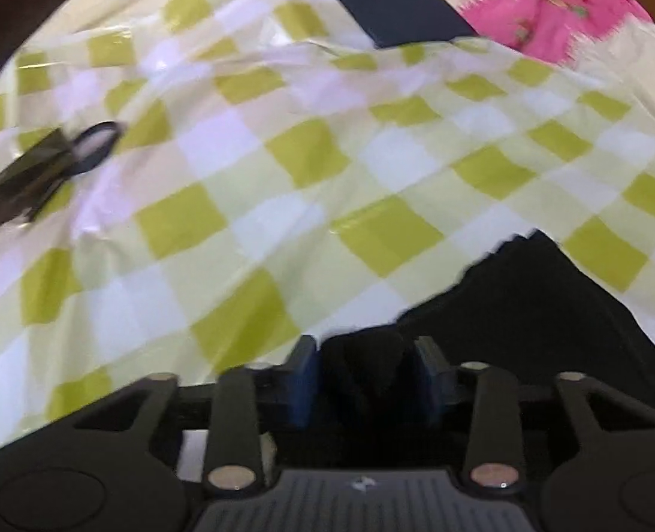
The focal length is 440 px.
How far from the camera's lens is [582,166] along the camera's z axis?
35.4 centimetres

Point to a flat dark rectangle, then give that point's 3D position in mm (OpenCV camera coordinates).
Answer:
(399, 6), at (98, -372, 562)

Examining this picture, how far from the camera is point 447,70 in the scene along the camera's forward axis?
47.1 centimetres

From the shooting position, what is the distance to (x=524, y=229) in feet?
0.95

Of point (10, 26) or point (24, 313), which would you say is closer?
point (24, 313)

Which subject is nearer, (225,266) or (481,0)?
(225,266)

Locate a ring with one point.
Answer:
(79,163)

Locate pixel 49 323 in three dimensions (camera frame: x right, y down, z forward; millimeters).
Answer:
(-180, 39, 249)

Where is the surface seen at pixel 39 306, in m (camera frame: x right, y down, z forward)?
(-0.195, 0.030, 0.257)

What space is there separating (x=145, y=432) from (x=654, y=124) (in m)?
0.54

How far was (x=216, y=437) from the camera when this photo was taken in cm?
6.9

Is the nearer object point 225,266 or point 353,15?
point 225,266

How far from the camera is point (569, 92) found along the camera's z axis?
1.462ft

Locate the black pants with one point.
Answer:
[537, 317]

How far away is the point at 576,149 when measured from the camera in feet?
1.23

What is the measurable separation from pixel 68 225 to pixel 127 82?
0.22 m

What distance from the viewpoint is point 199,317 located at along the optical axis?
0.832 feet

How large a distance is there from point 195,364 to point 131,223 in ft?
0.45

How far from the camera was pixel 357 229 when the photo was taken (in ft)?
0.97

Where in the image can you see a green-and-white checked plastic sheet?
(248, 173)

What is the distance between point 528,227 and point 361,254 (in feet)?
0.40
